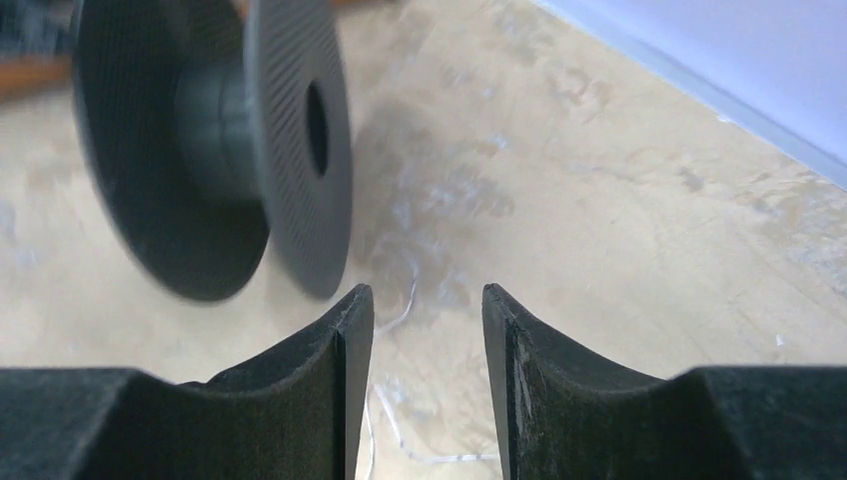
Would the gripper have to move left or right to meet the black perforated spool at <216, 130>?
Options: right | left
left
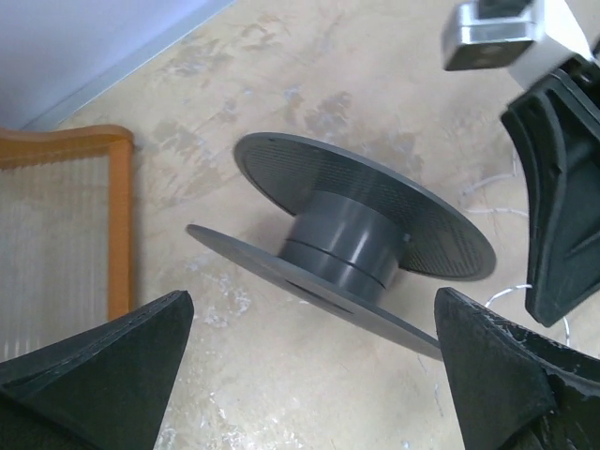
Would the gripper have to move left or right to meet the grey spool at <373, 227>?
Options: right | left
right
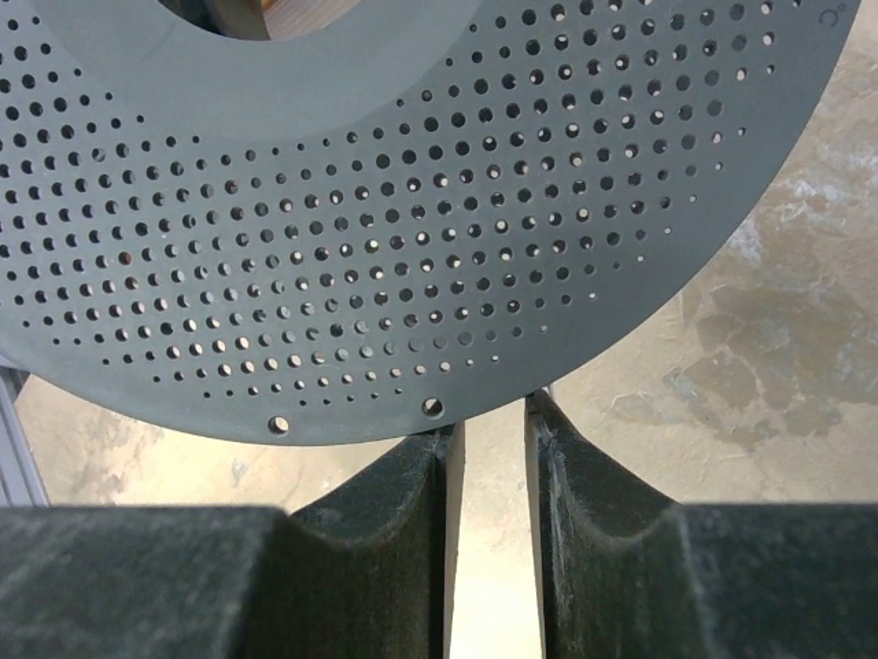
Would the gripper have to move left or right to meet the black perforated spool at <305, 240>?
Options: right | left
left
